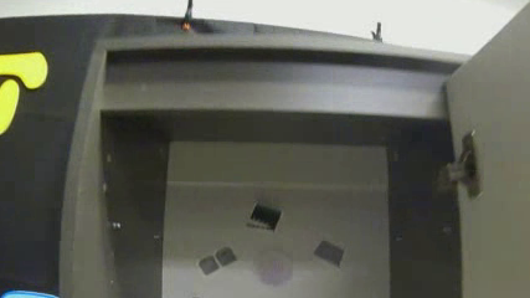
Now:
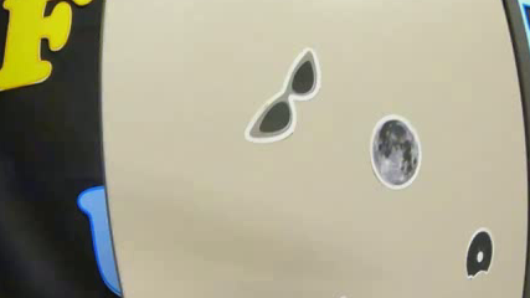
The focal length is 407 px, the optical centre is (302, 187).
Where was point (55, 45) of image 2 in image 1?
out of view
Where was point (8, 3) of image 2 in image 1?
out of view
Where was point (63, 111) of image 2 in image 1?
out of view
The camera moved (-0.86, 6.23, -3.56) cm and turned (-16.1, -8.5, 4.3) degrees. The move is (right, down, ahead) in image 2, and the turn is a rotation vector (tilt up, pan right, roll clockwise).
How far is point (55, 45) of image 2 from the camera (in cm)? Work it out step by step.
Same point in image 1: out of view, so can't triangulate
Estimated depth: about 70.9 cm
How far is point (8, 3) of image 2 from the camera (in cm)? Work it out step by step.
Same point in image 1: out of view, so can't triangulate
Estimated depth: about 68.2 cm
